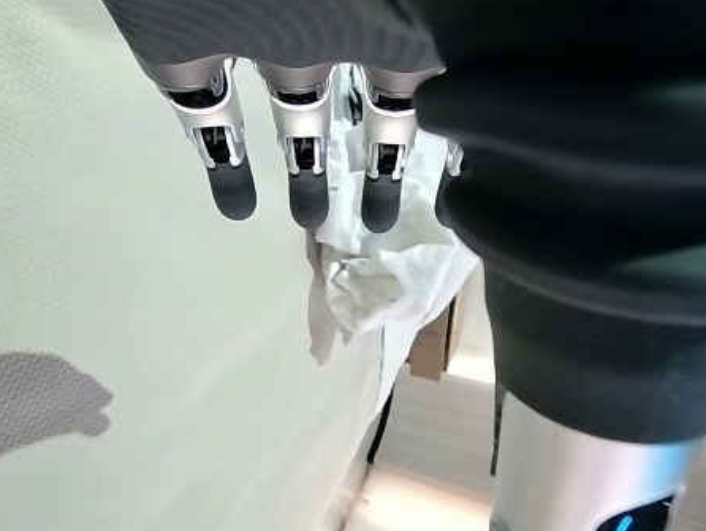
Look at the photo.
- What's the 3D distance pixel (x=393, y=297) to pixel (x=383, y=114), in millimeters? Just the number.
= 304
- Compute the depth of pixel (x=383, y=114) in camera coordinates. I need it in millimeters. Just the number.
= 143
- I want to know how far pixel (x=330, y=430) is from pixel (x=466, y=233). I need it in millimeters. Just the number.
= 576
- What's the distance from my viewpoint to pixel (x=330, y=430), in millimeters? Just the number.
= 602
